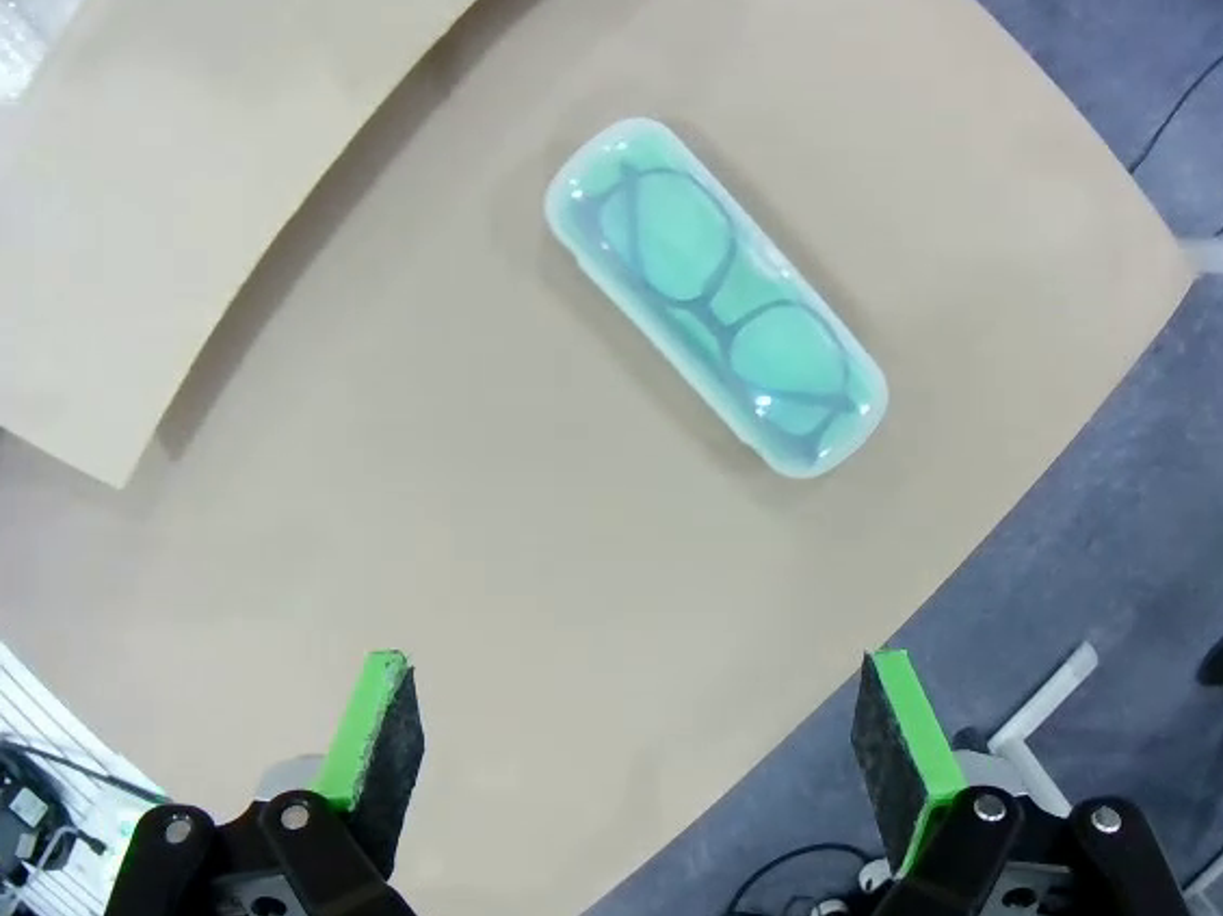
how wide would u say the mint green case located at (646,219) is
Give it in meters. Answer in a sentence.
For the mint green case located at (646,219), the width is 0.060 m.
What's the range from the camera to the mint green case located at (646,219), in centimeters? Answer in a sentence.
The camera is separated from the mint green case located at (646,219) by 29.2 cm.
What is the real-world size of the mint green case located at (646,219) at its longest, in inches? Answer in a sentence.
The longest side of the mint green case located at (646,219) is approximately 6.4 in.
